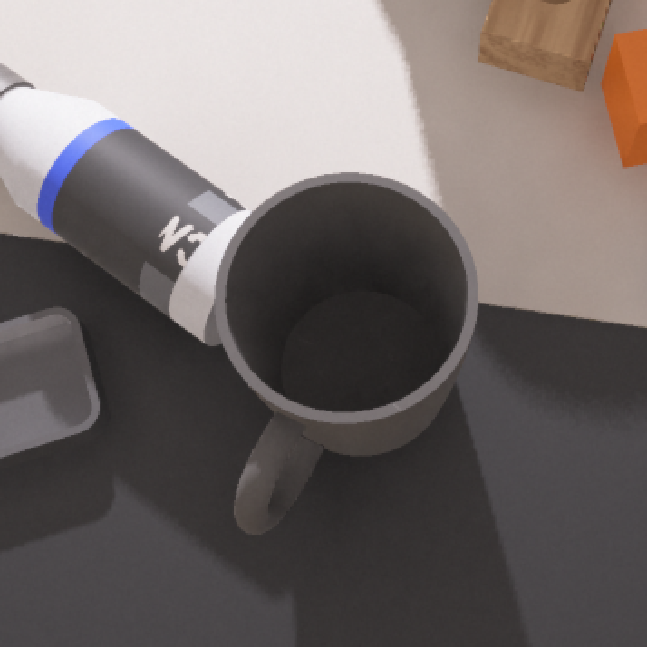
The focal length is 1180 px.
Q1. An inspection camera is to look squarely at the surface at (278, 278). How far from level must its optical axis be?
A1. Approx. 5 deg

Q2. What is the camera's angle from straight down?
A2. Approx. 18 deg

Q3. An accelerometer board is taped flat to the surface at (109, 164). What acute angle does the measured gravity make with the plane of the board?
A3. Approx. 81 deg

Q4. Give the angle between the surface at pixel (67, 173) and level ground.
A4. Approx. 18 deg

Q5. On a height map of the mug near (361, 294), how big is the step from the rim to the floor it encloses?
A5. Approx. 82 millimeters

